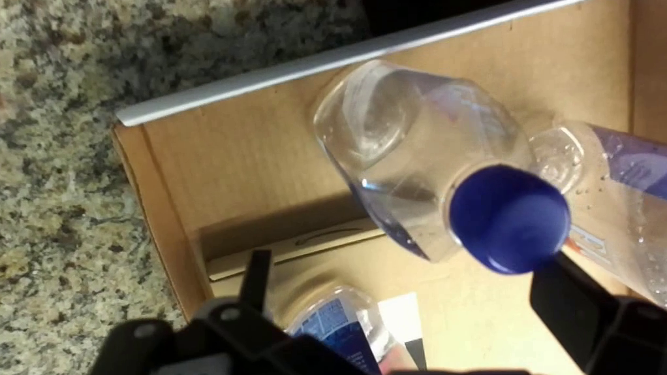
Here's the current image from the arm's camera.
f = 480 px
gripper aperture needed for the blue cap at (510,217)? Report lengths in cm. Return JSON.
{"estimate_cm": 3.2}
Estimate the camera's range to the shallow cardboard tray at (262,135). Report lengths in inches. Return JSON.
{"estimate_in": 11.6}
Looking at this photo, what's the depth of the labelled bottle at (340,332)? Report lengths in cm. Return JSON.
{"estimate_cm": 26.1}
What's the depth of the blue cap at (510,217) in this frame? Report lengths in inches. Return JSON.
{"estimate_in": 5.3}
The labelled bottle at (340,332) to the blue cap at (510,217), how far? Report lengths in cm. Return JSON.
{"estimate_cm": 14.8}
